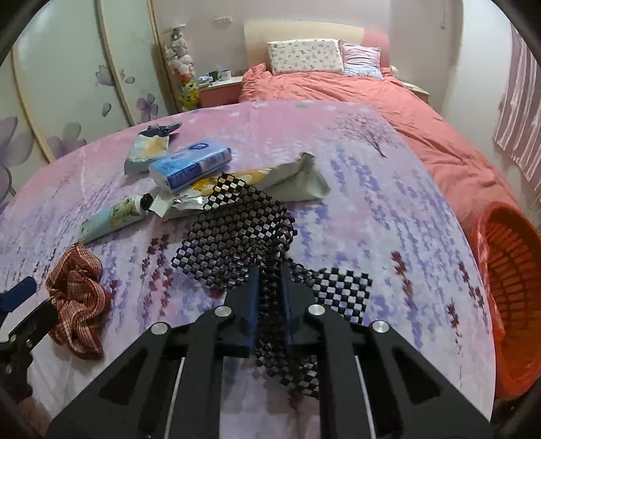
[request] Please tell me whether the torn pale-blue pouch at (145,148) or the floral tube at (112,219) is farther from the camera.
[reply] When the torn pale-blue pouch at (145,148) and the floral tube at (112,219) are compared by camera distance, the farther is the torn pale-blue pouch.
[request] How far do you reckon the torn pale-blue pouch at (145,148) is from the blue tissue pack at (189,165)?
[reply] The blue tissue pack at (189,165) lies at a distance from the torn pale-blue pouch at (145,148) of about 10.4 cm.
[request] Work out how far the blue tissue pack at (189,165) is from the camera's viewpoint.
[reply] The blue tissue pack at (189,165) has a depth from the camera of 16.5 cm.
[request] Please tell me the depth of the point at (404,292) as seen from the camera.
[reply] The camera sees the point at (404,292) at a depth of 11.2 cm.
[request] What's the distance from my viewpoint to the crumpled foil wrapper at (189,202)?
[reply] From where the picture was taken, the crumpled foil wrapper at (189,202) is about 15.0 cm away.
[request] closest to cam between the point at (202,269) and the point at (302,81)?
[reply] In the comparison between the point at (202,269) and the point at (302,81), the closer to the camera is the point at (202,269).
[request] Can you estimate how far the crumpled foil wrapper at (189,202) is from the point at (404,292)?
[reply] A straight line from the point at (404,292) to the crumpled foil wrapper at (189,202) would be 16.6 cm long.
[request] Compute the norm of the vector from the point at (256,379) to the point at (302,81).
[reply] Taking depth into account, the point at (256,379) and the point at (302,81) are 168.0 cm apart.
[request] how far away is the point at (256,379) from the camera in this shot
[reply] The distance between the camera and the point at (256,379) comes out to 8.9 cm.
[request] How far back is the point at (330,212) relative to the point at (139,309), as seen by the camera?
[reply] Depth-wise, the point at (330,212) exceeds the point at (139,309) by 4.4 cm.
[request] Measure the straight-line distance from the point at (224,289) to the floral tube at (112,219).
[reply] Taking depth into account, the point at (224,289) and the floral tube at (112,219) are 12.7 cm apart.
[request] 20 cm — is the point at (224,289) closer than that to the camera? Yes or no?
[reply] Yes.
